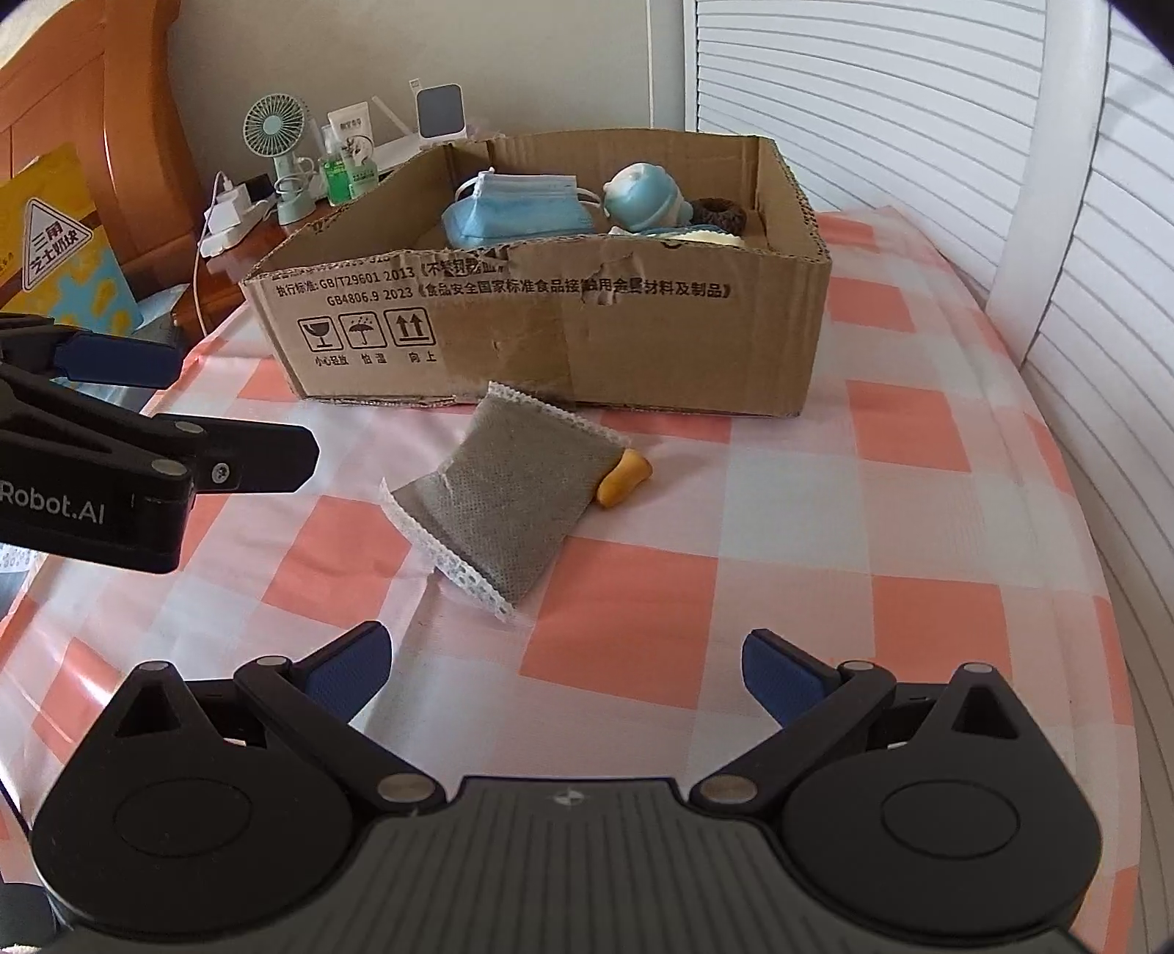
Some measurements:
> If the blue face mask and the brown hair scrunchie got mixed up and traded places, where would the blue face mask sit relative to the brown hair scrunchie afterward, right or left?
right
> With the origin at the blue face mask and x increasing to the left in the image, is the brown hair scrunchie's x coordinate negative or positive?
negative
